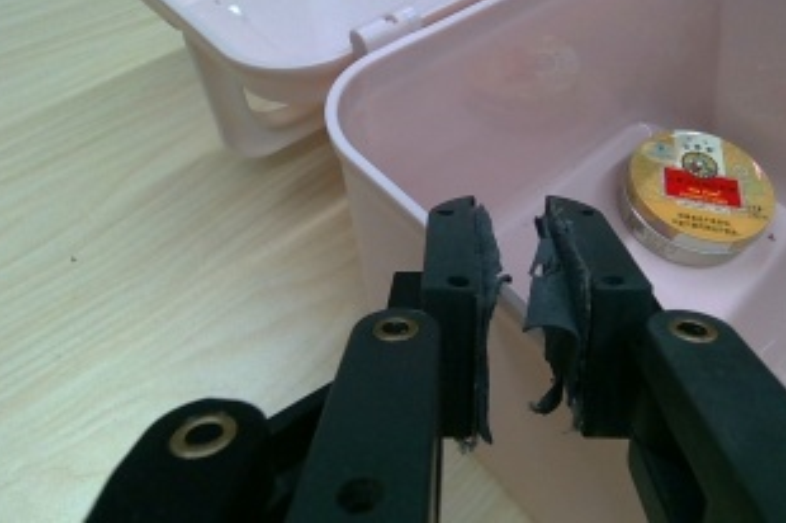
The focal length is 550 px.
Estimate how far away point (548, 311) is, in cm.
8.5
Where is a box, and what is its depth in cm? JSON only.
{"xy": [754, 29], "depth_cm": 25.5}
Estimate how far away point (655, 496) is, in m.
0.068
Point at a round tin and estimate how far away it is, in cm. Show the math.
Location: (698, 191)
Edges: (641, 144), (743, 247)
Size in the image = √((743 - 641)² + (247 - 144)²) = 145 px
True size ≈ 6.8 cm
Distance = focal length · true size / size in the image = 550 · 6.8 / 145 = 25.8 cm
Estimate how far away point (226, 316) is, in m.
0.237
